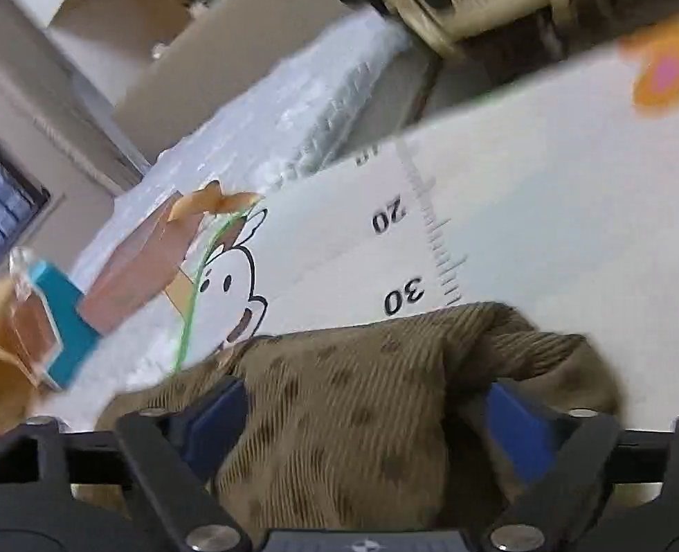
Input: Q: distance between the point at column 94, row 227 and the mat near column 601, row 226, in metres? Digits only.
Output: 2.820
Input: What distance is there between the teal box near column 64, row 330 and the point at column 578, row 172, in metres? Digits only.
Output: 0.810
Input: Is the teal box near column 64, row 330 nearer the camera than the mat near column 601, row 226, or is it the reverse?
Output: mat
